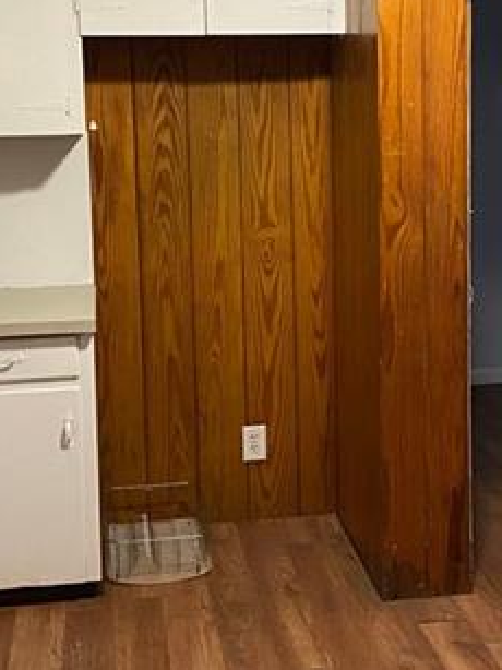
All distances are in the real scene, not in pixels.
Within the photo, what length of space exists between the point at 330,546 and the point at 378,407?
2.50 feet

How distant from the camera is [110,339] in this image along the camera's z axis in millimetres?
4414

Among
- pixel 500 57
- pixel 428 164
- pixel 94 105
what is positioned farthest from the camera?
pixel 500 57

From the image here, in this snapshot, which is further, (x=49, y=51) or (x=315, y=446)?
(x=315, y=446)

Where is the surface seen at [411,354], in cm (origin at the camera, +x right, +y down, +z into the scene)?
(45, 5, 369)

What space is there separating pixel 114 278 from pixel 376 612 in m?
1.39

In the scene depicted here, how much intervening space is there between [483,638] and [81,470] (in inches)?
47.9

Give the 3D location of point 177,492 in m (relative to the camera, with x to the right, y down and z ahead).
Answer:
(-0.25, 0.53, 4.57)

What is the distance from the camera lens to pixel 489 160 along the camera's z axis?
20.1ft

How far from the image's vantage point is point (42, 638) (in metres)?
3.73

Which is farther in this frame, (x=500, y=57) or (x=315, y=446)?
(x=500, y=57)

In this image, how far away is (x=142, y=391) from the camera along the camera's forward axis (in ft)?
14.7

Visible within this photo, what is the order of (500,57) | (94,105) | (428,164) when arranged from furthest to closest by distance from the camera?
(500,57), (94,105), (428,164)

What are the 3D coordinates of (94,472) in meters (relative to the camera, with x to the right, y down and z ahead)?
(-0.45, 0.39, 3.88)

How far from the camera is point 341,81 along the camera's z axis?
409cm

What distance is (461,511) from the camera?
3.82 m

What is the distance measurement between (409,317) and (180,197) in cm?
104

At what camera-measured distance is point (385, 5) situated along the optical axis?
3460 millimetres

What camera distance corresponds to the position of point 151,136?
4.29 m

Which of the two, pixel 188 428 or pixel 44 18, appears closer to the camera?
pixel 44 18

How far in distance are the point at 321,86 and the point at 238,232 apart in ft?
1.84

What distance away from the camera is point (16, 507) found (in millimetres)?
3842

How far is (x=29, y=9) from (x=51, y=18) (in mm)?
66
